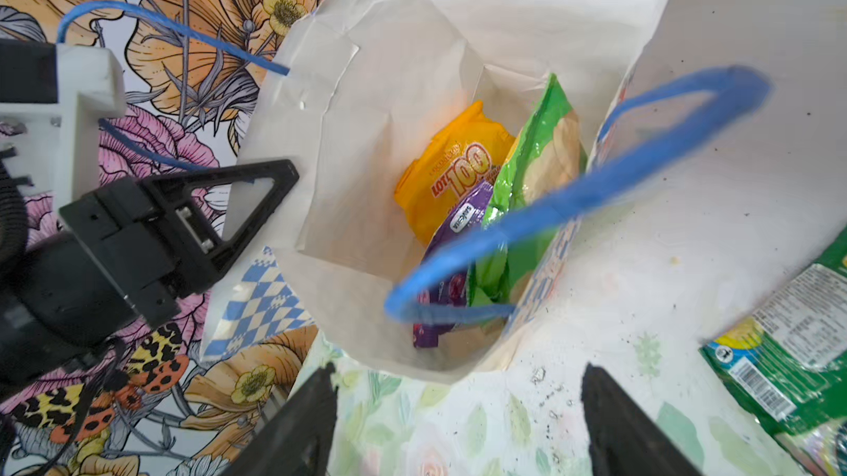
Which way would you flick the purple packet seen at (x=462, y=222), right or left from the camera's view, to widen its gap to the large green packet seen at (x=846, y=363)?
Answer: left
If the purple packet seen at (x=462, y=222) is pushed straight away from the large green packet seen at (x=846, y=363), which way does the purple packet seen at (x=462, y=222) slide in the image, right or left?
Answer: left
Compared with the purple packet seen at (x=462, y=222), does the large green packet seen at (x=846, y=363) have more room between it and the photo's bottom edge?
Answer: no
